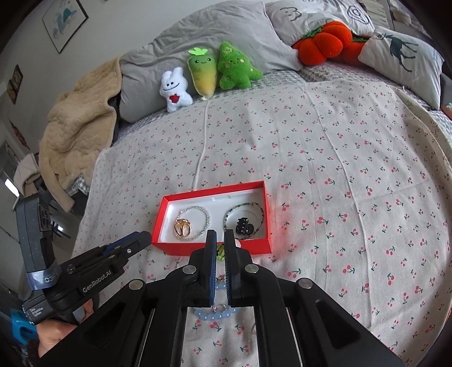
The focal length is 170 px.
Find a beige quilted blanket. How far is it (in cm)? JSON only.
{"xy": [82, 120], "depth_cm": 67.3}
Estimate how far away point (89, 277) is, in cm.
9.5
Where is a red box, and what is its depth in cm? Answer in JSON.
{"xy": [258, 246], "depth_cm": 21.6}
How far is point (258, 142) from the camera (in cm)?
37.0
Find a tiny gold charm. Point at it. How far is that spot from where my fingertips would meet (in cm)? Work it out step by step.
Where the fingertips would meet: pixel (222, 238), depth ≈ 12.9 cm
Tiny gold charm: pixel (182, 228), depth ≈ 27.4 cm
Ahead = object depth - fingertip depth = 27.4 - 12.9 = 14.5 cm
Right of the fingertips ≈ -6.4 cm
Down from the fingertips ≈ 2.5 cm
Distance = sqrt(ahead^2 + right^2 + down^2) = sqrt(14.5^2 + (-6.4)^2 + 2.5^2) = 16.0 cm
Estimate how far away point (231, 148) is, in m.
0.391
